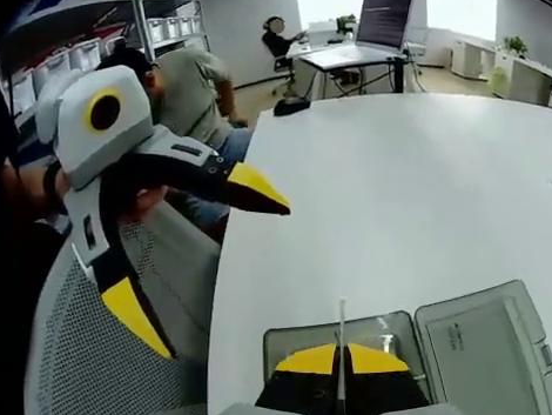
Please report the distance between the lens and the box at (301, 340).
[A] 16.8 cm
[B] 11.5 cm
[A] 16.8 cm
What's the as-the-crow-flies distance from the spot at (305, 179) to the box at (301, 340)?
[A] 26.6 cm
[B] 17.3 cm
[A] 26.6 cm
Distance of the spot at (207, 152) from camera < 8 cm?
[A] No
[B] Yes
[A] No
